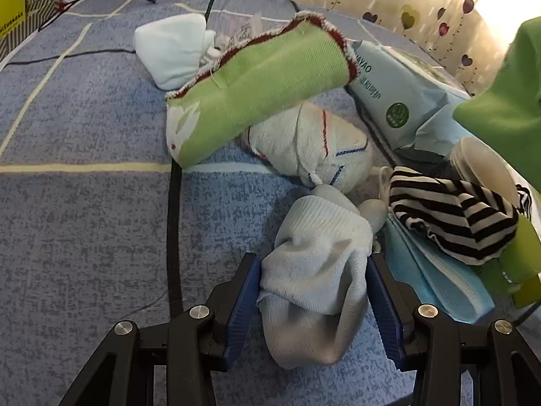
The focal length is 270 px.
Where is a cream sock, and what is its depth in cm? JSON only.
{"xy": [312, 144], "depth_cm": 14.1}
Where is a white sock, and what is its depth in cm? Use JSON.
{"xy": [320, 273], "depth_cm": 10.0}
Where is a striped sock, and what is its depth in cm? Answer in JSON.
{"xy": [451, 219], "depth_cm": 13.1}
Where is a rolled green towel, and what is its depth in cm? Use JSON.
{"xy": [259, 91], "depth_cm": 12.3}
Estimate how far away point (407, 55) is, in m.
0.239
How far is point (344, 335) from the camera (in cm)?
9.0
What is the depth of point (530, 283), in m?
0.165
